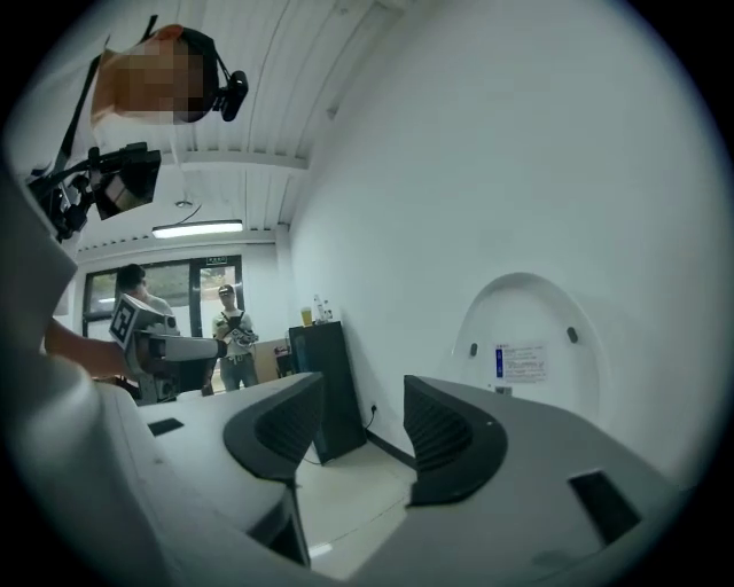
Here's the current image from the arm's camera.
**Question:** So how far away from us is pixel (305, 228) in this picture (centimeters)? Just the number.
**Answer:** 197

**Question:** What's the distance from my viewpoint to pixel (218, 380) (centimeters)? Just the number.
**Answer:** 210

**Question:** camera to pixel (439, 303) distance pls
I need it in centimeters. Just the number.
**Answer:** 65

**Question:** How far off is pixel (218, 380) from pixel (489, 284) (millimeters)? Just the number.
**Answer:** 3449

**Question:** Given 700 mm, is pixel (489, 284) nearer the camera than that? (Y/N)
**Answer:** Y

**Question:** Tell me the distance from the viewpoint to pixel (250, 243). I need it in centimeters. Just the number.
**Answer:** 273

